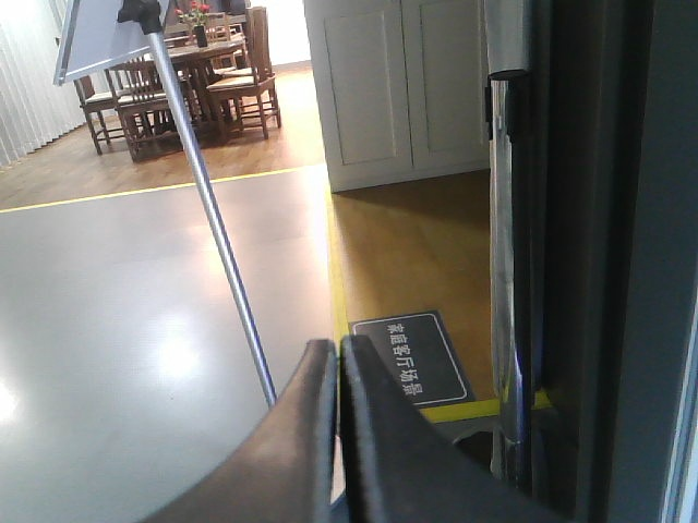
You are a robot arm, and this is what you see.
I want the depth gap: how far behind the spot at (x=670, y=466) is the spot at (x=125, y=446)?
A) 4 ft
B) 2 ft
C) 1 ft
=> A)
Give the 3D distance separating the spot at (x=218, y=360) and the spot at (x=389, y=467).
A) 18 ft
B) 3 ft
C) 10 ft
D) 6 ft
=> D)
Which is further off, the spot at (x=650, y=129) or the spot at (x=97, y=229)?
A) the spot at (x=650, y=129)
B) the spot at (x=97, y=229)
=> B)
From where this photo was taken, how far away is the spot at (x=218, y=360)?
A) 11 ft
B) 6 ft
=> B)
